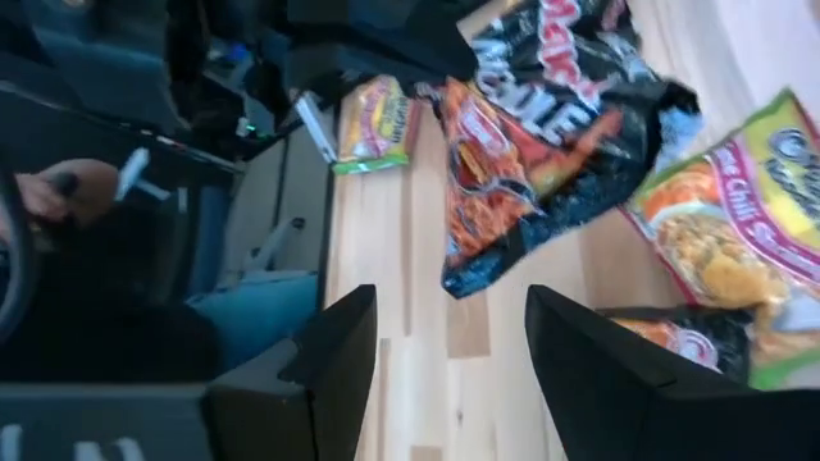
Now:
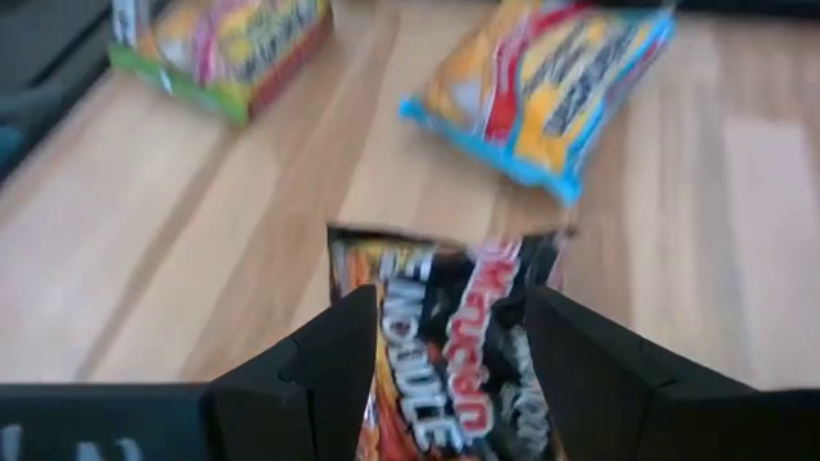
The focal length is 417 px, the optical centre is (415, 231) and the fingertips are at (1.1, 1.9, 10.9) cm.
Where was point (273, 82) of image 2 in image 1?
[411, 133]
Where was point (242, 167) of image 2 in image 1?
[421, 185]
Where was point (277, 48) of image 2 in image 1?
[403, 114]
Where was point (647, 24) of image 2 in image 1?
out of view
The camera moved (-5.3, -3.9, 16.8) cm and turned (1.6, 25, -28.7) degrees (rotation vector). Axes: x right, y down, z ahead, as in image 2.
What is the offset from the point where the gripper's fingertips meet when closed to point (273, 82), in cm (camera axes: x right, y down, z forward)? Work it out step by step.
Match in image 1: (411, 133)
Lens distortion: small
Corrected for the turn = (411, 133) rotated by (-1.6, -25, 28.7) degrees = (276, 101)
Disparity in y = 101 − 82 = 19 px
Pixels from centre = 101 − 231 = -130 px
Depth = (focal length × move down − pixels from centre × move ahead) ÷ disparity = (417 × (-3.9) − (-130) × 16.8) ÷ 19 = (-1626.3 − (-2184)) ÷ 19 = 557.7 ÷ 19 = 29.4 cm
Right of the camera ≈ -10.2 cm
Down from the camera ≈ -10.7 cm
From the fingertips = (right, down, depth) − fingertips = (-10.2, -10.7, 29.4) − (1.1, 1.9, 10.9) = (-11.3, -12.6, 18.5) cm
Is that point where the fingertips would close? no
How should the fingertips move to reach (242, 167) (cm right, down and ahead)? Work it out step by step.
Match in image 1: (421, 185)
Lens distortion: small
Corrected for the turn = (421, 185) rotated by (-1.6, -25, 28.7) degrees = (258, 155)
Disparity in x = 258 − 242 = 16 px
Pixels from centre = 258 − 415 = -157 px
Depth = (focal length × move right − pixels from centre × move ahead) ÷ disparity = (417 × (-5.3) − (-157) × 16.8) ÷ 16 = (-2210.1 − (-2637.6)) ÷ 16 = 427.5 ÷ 16 = 26.7 cm
Right of the camera ≈ -11.2 cm
Down from the camera ≈ -4.2 cm
From the fingertips = (right, down, depth) − fingertips = (-11.2, -4.2, 26.7) − (1.1, 1.9, 10.9) = (-12.3, -6.1, 15.8) cm
Is that point where the fingertips would close? no
